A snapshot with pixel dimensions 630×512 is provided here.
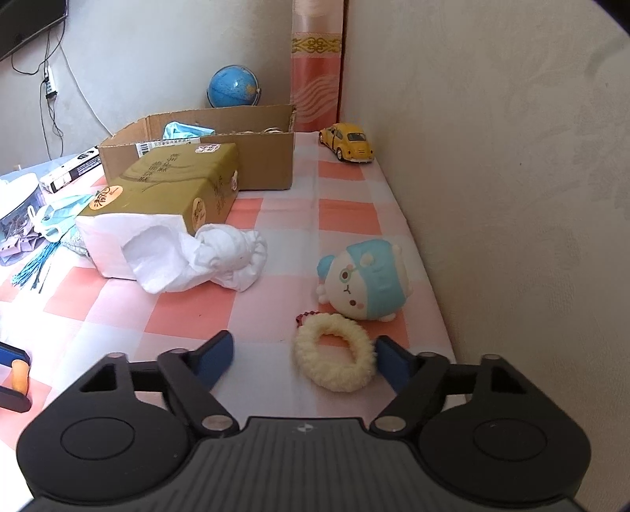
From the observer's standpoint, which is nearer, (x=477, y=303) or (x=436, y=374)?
(x=436, y=374)

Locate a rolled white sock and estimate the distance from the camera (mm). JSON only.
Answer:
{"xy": [232, 256], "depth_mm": 165}

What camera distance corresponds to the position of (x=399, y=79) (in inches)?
11.03

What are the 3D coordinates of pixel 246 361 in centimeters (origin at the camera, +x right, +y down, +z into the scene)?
(-3.4, 5.1, 15.4)

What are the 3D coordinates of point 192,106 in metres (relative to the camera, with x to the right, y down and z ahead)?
(-0.520, -0.737, 1.107)

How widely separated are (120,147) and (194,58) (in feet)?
3.57

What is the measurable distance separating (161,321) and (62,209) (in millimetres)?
190

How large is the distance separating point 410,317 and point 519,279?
0.261ft

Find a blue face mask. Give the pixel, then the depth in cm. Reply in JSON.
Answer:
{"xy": [185, 130], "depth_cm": 33.5}

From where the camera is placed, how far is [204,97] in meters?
1.08

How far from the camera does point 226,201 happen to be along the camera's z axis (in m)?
0.25

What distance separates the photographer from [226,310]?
0.18 metres

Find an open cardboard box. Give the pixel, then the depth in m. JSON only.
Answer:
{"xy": [268, 166], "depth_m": 0.280}

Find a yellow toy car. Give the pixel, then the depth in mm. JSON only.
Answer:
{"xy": [349, 144], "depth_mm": 361}

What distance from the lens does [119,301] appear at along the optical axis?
0.594 feet

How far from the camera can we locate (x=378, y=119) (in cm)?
37.8

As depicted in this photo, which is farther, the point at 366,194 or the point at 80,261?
the point at 366,194

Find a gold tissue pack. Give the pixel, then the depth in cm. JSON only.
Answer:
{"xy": [173, 185], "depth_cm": 18.2}

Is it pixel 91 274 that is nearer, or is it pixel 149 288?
pixel 149 288

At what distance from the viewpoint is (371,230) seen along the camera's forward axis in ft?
0.83

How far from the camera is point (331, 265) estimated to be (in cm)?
16.9

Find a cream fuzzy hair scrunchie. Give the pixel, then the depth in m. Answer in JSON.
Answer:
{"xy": [335, 362], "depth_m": 0.143}

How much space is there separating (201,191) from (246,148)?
103 millimetres
